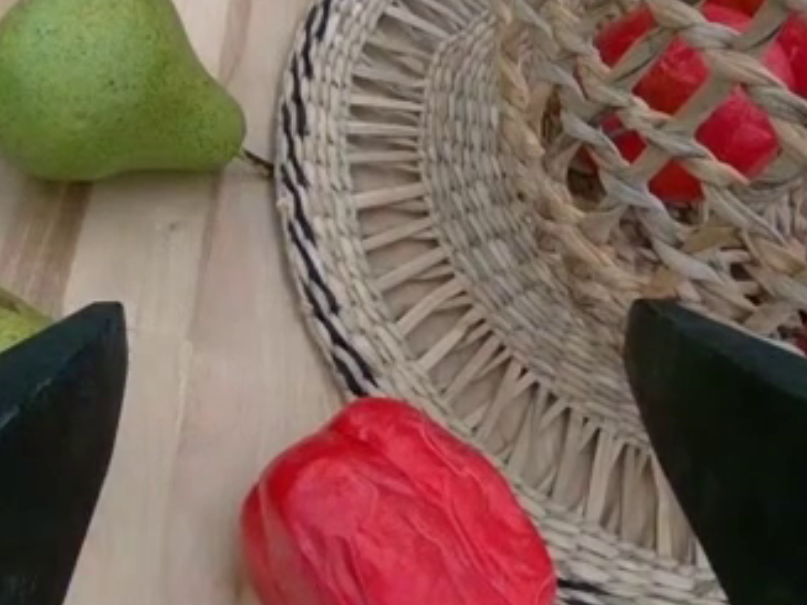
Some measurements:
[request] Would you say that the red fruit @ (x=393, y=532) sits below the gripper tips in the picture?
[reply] Yes.
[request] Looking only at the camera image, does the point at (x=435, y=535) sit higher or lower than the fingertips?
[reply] Lower.
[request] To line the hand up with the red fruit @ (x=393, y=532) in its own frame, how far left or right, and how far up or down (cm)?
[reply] Right 1.3 cm / down 9.4 cm.
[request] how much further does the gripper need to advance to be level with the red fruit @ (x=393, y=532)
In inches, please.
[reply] Approx. 2.4 in.
